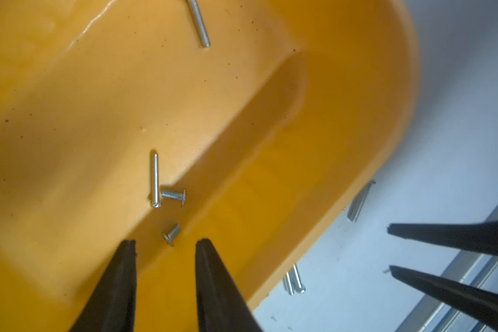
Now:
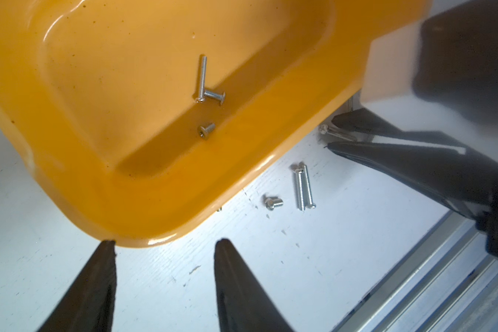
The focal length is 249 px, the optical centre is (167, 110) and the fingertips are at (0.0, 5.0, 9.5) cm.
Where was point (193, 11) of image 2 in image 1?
[137, 101]
